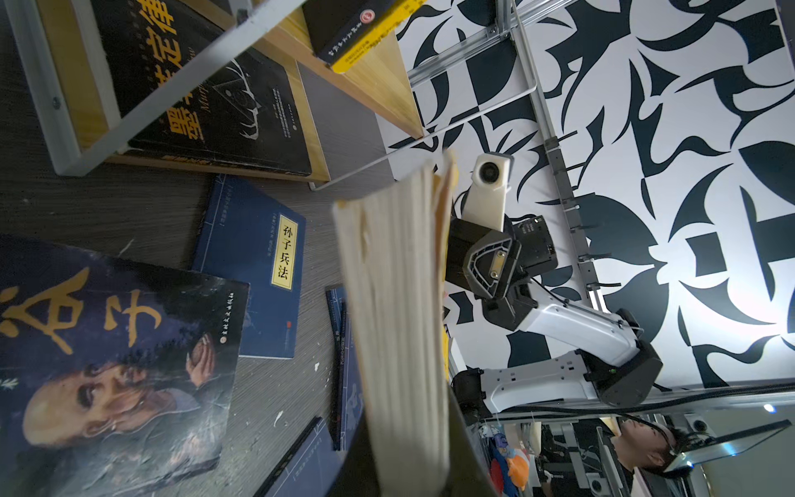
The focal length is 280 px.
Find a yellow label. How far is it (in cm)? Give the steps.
Position in the image: (288, 226)
Endpoints: (281, 287), (288, 218)
Size in pixels = √((288 - 281)² + (287 - 218)²) = 69 px
Actual size ≈ 9.0 cm
Distance = focal length × actual size / size in pixels = 280 × 9.0 / 69 = 36.5 cm
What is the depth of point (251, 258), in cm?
31.7
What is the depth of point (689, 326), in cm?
70.1
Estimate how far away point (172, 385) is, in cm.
21.4
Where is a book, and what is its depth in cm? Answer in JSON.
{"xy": [120, 335], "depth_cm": 19.2}
